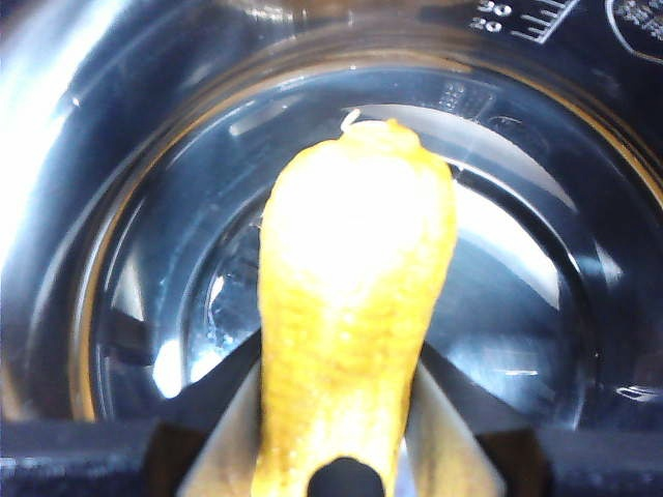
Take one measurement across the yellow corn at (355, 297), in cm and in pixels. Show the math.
True size ≈ 6.8 cm
Edges: (350, 458), (362, 123)
Size in the image = √((362 − 350)² + (458 − 123)²) = 335 px
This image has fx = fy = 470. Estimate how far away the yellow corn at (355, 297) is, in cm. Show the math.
Depth = focal length × true size / size in the image = 470 × 6.8 / 335 = 9.5 cm
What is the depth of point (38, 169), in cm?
13.0
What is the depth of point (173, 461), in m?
0.056
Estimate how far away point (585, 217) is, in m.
0.180
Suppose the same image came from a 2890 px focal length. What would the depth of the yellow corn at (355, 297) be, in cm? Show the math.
Depth = focal length × true size / size in the image = 2890 × 6.8 / 335 = 58.7 cm
